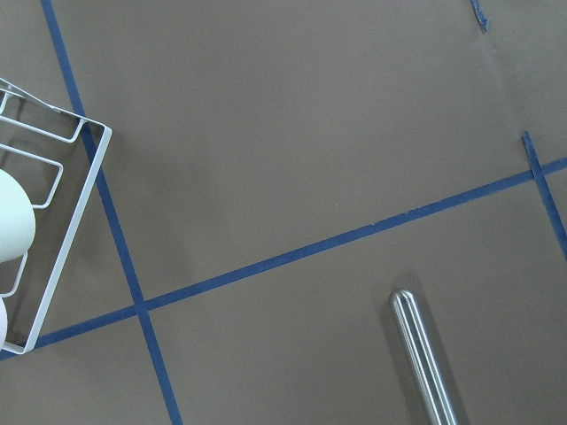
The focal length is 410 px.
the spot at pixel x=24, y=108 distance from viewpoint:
40.0 centimetres
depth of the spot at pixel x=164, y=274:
39.2 centimetres
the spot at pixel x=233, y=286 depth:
39.0 centimetres
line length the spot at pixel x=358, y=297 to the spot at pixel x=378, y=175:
11.7 centimetres
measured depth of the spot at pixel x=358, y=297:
38.9 centimetres
